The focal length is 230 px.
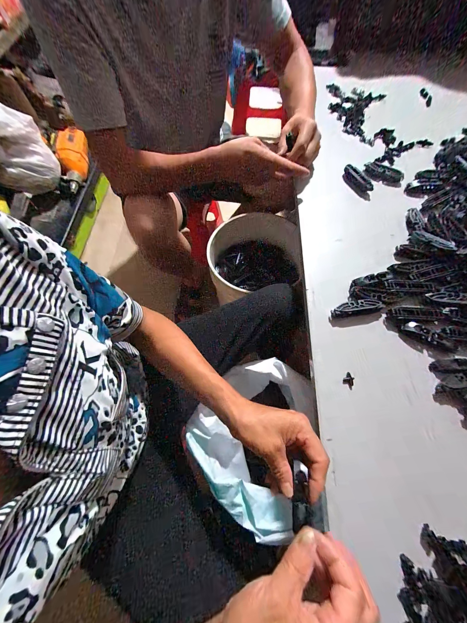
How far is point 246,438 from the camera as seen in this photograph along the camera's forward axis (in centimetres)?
25.6

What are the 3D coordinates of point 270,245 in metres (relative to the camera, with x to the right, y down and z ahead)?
(0.125, -0.221, 0.765)

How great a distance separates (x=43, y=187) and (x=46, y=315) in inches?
44.24

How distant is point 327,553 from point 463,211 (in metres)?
0.564

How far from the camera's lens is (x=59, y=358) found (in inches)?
7.30

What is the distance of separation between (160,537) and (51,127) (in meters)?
1.588

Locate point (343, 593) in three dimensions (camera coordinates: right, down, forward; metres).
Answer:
(0.084, 0.215, 0.174)

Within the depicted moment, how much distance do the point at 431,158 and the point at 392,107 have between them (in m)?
0.208

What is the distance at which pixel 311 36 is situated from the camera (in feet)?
2.651

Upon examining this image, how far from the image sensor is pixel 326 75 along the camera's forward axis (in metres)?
0.793

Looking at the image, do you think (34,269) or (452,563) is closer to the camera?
(34,269)

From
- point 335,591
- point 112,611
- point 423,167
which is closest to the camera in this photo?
point 335,591

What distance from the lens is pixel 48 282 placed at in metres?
0.196

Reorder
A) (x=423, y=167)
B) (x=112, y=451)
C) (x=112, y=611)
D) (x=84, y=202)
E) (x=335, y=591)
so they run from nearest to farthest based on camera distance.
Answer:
(x=335, y=591) → (x=112, y=451) → (x=112, y=611) → (x=423, y=167) → (x=84, y=202)

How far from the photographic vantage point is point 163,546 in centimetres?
34.4

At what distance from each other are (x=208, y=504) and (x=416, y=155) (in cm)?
84.9

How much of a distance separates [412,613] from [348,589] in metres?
0.135

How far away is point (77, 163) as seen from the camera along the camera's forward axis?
107.4cm

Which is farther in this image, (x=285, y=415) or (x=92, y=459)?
(x=285, y=415)

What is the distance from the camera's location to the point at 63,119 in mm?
1096

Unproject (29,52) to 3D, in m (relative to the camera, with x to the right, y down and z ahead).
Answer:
(-0.923, -1.169, 1.031)

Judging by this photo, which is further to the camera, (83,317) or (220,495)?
(220,495)

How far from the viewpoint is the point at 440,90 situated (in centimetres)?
63.2
